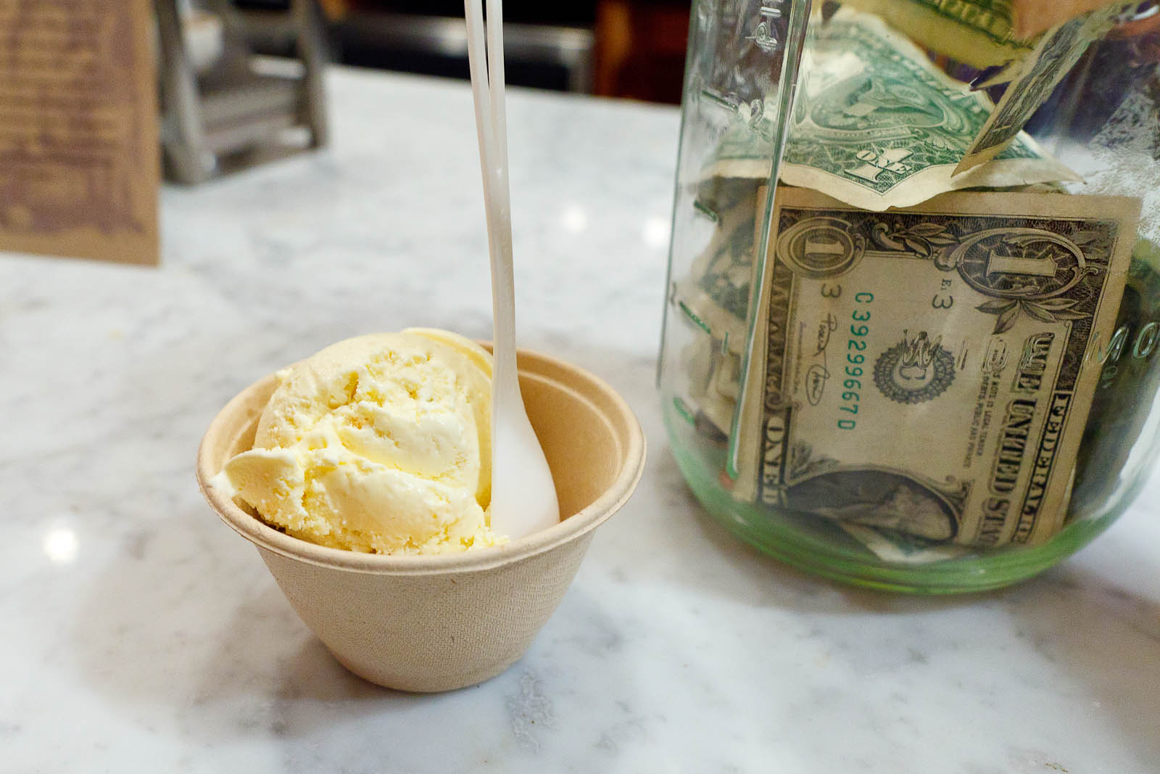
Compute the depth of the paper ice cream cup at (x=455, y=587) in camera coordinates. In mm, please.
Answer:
201 mm
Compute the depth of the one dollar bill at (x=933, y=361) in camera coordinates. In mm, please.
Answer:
228 mm
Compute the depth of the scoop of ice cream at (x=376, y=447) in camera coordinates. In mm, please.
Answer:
217 mm
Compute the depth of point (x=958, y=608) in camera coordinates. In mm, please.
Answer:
252 mm
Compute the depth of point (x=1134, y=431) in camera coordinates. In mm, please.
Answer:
239 mm
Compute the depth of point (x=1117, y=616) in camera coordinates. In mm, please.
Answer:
252 mm
